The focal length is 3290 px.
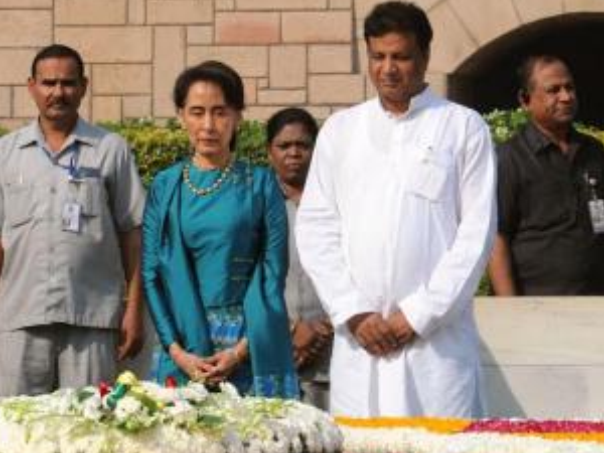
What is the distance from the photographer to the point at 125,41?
2230 cm

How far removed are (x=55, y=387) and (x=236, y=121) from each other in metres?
1.20

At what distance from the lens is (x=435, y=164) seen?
10.8 metres

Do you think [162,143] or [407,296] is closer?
[407,296]

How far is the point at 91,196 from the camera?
452 inches

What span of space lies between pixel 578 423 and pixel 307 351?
6.81ft

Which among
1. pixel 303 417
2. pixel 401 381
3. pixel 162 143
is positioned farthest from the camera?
pixel 162 143

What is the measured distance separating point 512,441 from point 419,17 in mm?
2136

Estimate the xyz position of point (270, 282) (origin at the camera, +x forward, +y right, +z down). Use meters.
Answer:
(10.77, -0.10, 0.18)

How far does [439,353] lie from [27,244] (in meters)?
1.68

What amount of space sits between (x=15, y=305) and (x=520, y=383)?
202 centimetres

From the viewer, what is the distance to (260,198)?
10843 mm

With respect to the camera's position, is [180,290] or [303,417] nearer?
[303,417]

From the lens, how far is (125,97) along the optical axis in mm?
22258

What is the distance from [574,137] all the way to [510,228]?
1.50 feet

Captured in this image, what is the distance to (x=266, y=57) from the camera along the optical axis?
871 inches

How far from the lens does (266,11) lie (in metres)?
22.2

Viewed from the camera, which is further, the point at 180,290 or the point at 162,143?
the point at 162,143

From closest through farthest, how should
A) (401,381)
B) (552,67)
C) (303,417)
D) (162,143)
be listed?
(303,417), (401,381), (552,67), (162,143)

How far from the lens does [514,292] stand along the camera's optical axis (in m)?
12.8

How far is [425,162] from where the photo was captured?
1077 cm

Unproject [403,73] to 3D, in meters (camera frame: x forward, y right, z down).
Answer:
(10.81, 0.33, -0.50)

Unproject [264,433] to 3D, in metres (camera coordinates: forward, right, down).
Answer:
(8.60, -0.10, 0.54)
